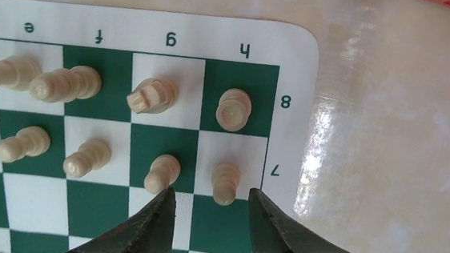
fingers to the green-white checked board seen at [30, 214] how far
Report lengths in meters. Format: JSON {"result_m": 0.117}
